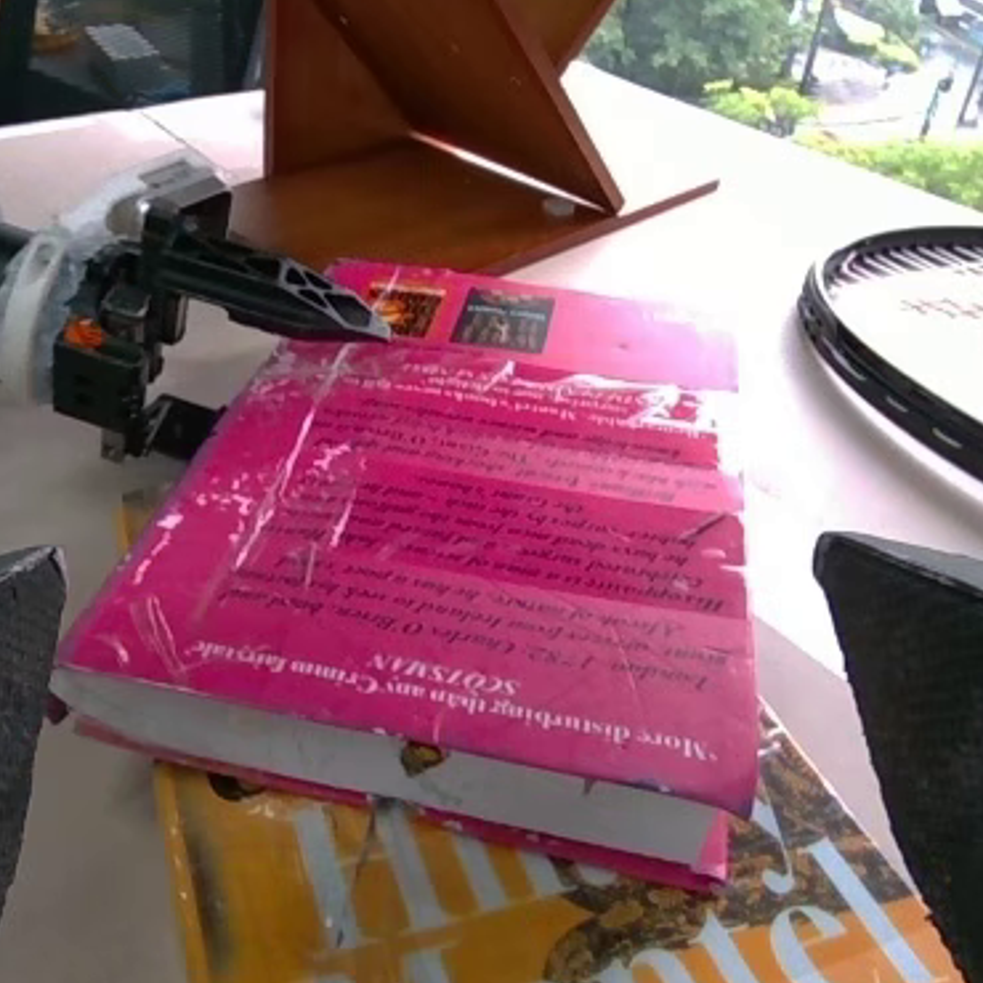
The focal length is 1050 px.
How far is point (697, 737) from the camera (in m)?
0.219
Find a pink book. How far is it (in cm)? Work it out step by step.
Position in the image: (442, 577)
Edges: (184, 480), (748, 612)
Span in pixels = sqrt((748 - 184)**2 + (612 - 480)**2) = 579 px
True span ~ 15.0 cm
Distance from the camera = focal length * true span / span in pixels = 1050 * 15.0 / 579 = 27.2 cm
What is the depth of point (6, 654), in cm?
8.7
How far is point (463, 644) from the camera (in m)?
0.241
